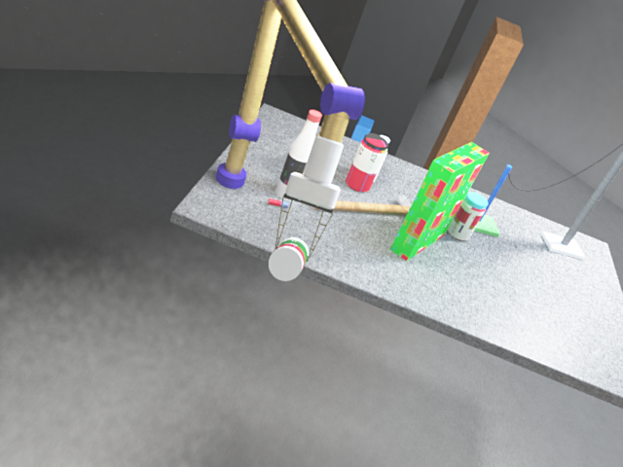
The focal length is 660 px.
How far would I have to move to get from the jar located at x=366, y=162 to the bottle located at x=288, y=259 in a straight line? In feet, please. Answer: 2 ft
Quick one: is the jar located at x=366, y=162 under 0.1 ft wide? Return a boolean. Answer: false
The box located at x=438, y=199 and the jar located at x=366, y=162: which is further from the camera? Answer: the jar
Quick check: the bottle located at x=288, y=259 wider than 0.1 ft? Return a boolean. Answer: true
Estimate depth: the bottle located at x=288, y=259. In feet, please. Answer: 4 ft
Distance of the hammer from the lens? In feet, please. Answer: 6 ft
